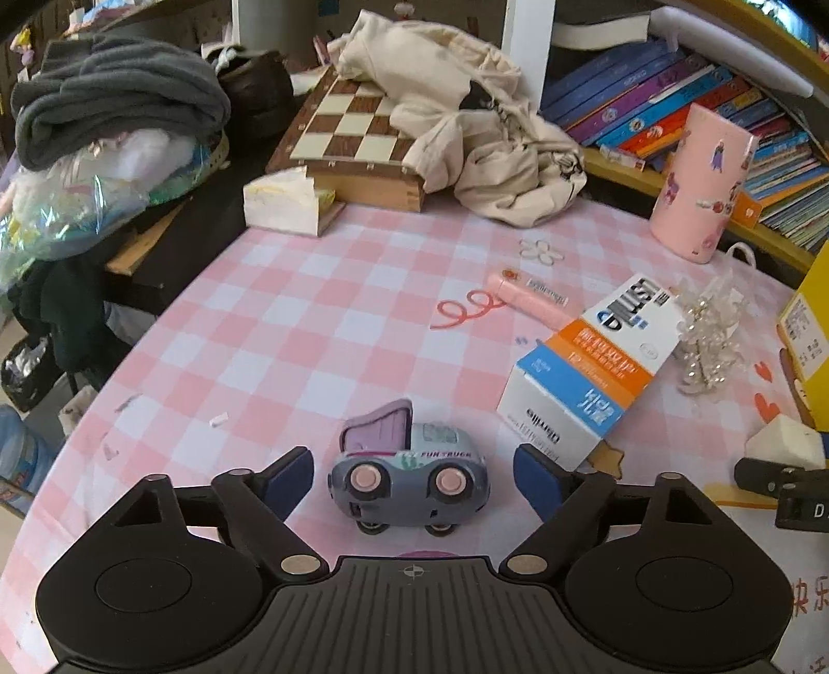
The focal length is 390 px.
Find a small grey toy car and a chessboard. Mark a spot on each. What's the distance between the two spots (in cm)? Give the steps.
Small grey toy car: at (398, 471), depth ≈ 12.3 cm
Chessboard: at (346, 141), depth ≈ 30.5 cm
Gap in the image plane ≈ 23.8 cm
Depth gap = 30.5 - 12.3 = 18.2 cm
Distance = √(gap in the image plane² + depth gap²) = √(23.8² + 18.2²) = 30.0 cm
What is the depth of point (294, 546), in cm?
6.5
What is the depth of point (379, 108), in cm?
31.3
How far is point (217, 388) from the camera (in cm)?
19.8
